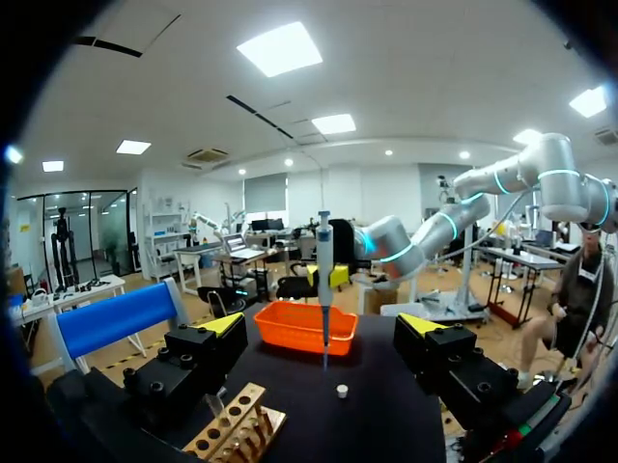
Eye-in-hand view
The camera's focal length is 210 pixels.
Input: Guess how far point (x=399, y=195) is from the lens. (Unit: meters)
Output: 4.940 m
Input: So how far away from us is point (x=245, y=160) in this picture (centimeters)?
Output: 416.2 cm
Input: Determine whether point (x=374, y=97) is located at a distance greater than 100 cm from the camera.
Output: Yes
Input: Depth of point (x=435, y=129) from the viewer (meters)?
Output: 2.700 m
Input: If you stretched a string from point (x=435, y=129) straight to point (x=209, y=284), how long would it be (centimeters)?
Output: 489.5 cm
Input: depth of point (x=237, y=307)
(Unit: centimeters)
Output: 144.8 cm
